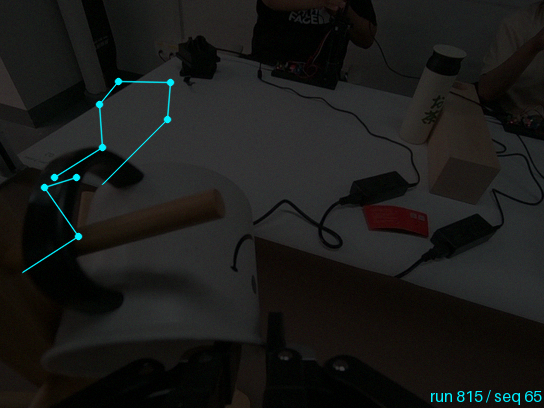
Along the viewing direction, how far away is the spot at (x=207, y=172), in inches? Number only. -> 5.9
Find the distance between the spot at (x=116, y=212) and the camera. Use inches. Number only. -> 4.9
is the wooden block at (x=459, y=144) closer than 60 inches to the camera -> yep
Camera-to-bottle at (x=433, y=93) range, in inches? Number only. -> 27.9
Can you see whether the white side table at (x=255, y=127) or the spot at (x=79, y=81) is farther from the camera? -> spot at (x=79, y=81)
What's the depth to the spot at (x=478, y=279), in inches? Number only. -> 20.7
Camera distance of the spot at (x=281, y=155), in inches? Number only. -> 27.8
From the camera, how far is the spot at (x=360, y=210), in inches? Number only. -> 23.9
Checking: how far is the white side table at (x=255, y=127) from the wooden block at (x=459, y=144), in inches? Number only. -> 17.0
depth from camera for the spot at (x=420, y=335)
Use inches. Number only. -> 17.0
